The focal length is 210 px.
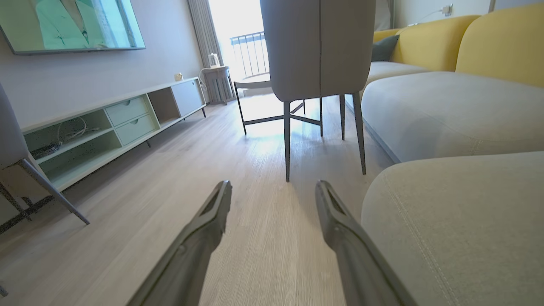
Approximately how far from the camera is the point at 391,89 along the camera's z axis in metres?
1.095

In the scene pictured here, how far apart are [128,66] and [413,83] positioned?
8.617ft

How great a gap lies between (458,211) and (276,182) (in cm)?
86.0

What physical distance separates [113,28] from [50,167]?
1474 millimetres

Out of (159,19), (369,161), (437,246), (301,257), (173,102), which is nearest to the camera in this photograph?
(437,246)

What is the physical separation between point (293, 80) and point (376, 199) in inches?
23.88

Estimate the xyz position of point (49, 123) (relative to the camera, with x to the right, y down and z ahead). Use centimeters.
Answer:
(-138.3, -17.8, 126.0)

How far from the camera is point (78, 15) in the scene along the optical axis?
66.98 inches

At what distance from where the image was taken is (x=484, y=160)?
0.396 metres

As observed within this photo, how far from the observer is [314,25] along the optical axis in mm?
736

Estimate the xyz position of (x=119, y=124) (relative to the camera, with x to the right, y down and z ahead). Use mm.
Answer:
(-1191, -220, 1630)

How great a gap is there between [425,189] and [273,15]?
0.731m

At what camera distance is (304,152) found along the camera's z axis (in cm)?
137.3

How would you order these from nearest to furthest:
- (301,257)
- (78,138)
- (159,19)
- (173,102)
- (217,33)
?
(301,257)
(78,138)
(173,102)
(159,19)
(217,33)

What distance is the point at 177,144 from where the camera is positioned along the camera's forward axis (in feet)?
6.763

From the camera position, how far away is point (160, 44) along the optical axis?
278.1 centimetres

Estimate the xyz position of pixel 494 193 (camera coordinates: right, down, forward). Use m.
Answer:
(0.339, 0.063, 0.305)

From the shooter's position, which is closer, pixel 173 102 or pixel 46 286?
pixel 46 286

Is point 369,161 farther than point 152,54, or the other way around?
point 152,54

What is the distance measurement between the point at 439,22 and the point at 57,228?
2.880 meters

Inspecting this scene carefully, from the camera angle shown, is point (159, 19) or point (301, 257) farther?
point (159, 19)

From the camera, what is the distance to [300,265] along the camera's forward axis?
0.650 meters

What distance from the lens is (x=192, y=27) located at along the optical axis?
12.018 ft
